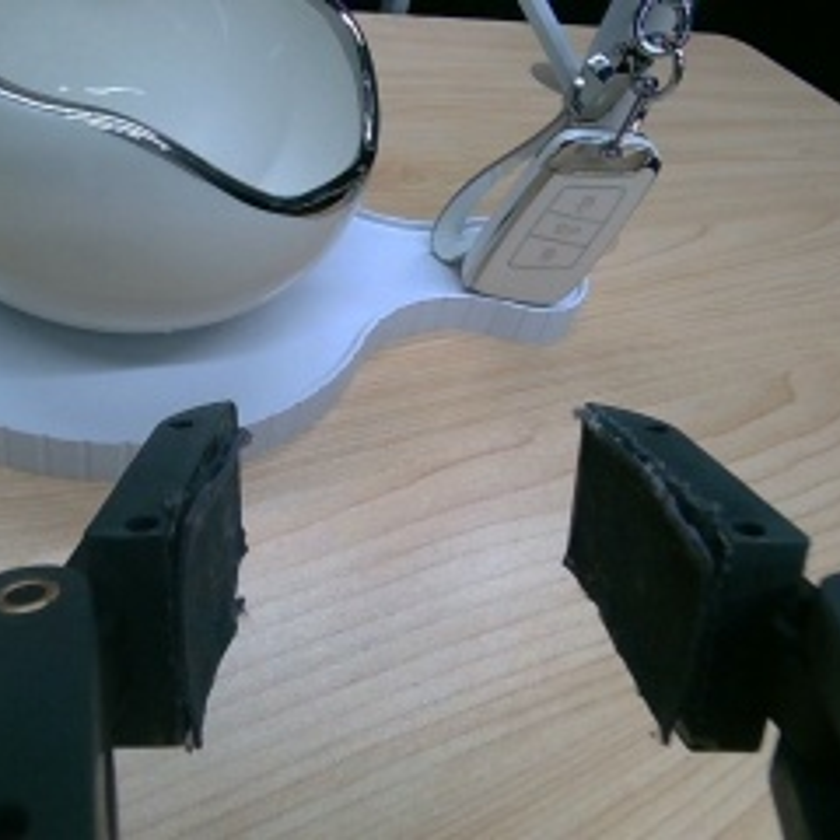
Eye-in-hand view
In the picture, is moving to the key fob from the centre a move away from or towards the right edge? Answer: towards
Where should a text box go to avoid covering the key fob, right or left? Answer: left
